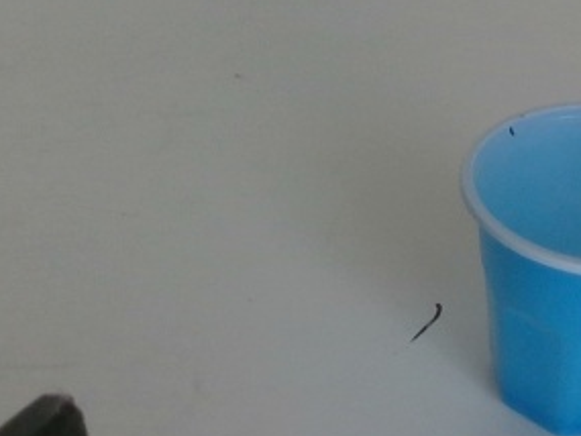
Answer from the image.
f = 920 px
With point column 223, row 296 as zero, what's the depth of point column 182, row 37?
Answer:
14.8cm.
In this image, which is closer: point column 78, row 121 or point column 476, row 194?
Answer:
Point column 476, row 194.
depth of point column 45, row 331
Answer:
30.9cm.
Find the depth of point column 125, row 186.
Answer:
36.9cm.
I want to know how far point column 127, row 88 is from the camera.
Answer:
42.8cm.
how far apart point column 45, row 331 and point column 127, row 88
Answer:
15.4cm.
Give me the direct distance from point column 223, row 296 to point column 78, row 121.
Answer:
13.6cm.
